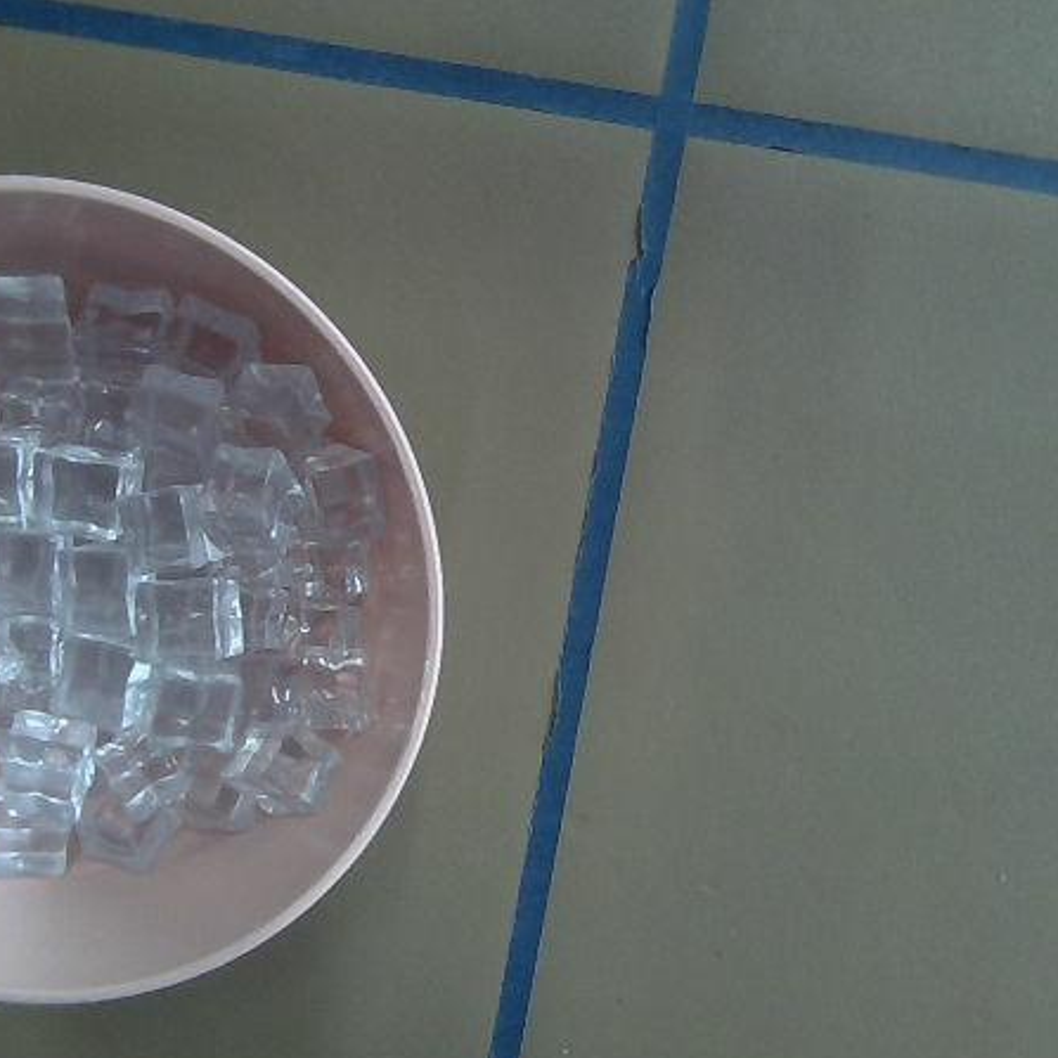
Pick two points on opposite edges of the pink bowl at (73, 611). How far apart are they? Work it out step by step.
Actual size ≈ 20.0 cm
Opposite edges: (73, 183), (73, 1000)
Apparent size = 1000 − 183 = 817 px
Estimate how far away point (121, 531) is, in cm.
30.5
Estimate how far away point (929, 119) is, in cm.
33.8
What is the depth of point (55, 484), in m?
0.30
